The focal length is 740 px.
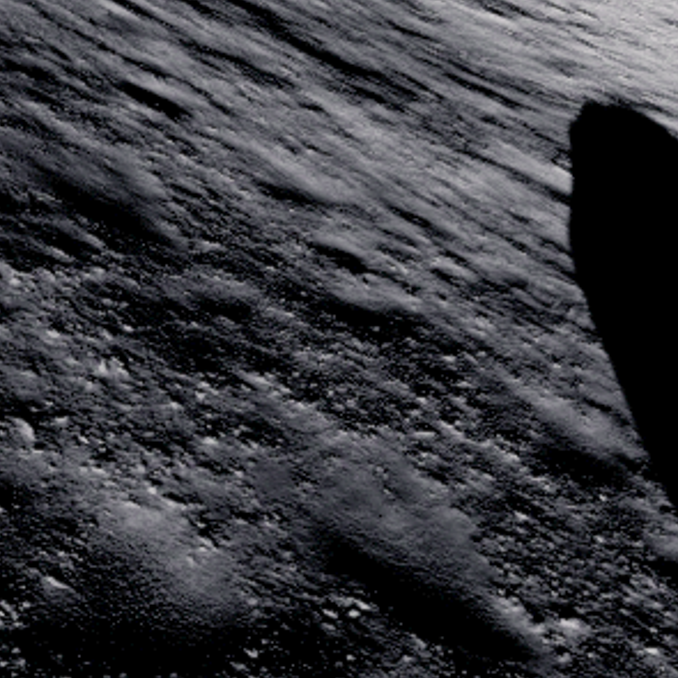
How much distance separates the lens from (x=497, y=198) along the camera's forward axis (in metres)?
10.9

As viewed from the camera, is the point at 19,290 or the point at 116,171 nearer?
the point at 19,290

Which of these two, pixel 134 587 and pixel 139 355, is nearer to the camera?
pixel 134 587

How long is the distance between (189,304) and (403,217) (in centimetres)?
406

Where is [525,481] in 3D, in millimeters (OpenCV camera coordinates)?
(1343, 1067, 5533)

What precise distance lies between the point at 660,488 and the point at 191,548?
424cm

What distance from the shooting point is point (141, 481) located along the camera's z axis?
382 centimetres

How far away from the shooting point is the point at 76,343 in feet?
14.9

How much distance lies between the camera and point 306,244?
7353 mm

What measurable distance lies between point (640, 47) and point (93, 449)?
22.0 m

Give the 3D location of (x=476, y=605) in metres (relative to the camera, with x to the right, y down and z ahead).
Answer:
(0.77, 1.53, 4.20)

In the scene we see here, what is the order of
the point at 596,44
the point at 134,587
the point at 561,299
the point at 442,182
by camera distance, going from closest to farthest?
the point at 134,587 < the point at 561,299 < the point at 442,182 < the point at 596,44

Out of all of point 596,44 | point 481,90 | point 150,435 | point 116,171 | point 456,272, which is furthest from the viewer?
point 596,44

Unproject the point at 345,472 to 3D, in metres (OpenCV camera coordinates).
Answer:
(0.03, 0.86, 4.67)

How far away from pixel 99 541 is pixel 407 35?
14.8 m

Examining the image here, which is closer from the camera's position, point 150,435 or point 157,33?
point 150,435

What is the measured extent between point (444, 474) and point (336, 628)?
1765mm

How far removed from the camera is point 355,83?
12433 millimetres

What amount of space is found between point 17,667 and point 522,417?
15.0 feet

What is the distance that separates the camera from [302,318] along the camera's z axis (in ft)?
20.1

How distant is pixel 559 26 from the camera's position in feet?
68.8

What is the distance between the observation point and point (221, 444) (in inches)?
171

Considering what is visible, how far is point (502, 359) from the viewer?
7.02 m
